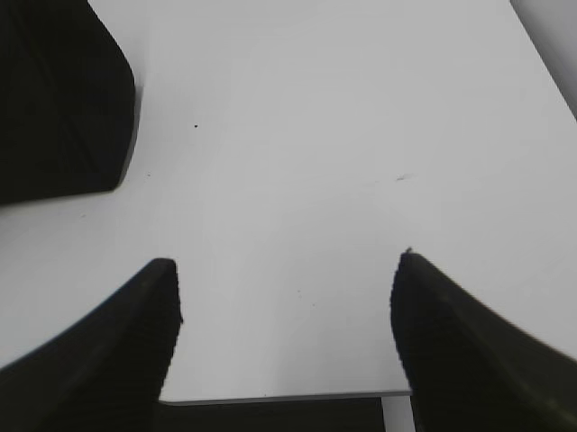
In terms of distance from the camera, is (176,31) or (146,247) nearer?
(146,247)

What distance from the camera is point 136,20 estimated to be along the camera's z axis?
0.58 meters

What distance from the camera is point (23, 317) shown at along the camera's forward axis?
36.6 cm

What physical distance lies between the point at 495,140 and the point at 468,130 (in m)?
0.03

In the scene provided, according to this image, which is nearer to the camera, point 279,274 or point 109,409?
point 109,409

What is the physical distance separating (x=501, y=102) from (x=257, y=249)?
0.912ft

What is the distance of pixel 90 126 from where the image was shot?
14.63 inches

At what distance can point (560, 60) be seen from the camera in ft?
1.52

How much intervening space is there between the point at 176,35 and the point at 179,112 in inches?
5.39

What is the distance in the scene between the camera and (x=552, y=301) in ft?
1.06

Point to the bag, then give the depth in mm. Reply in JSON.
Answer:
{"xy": [59, 98], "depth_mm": 351}

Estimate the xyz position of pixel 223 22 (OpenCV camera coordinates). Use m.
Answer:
(-0.085, -0.222, 0.559)

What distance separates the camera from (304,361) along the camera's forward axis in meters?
0.32

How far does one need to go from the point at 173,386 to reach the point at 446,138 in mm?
316

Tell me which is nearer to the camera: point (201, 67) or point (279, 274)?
point (279, 274)

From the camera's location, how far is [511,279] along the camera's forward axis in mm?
335

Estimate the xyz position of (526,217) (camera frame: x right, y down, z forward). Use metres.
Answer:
(0.191, 0.014, 0.362)

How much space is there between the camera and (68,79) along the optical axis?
34.8 centimetres
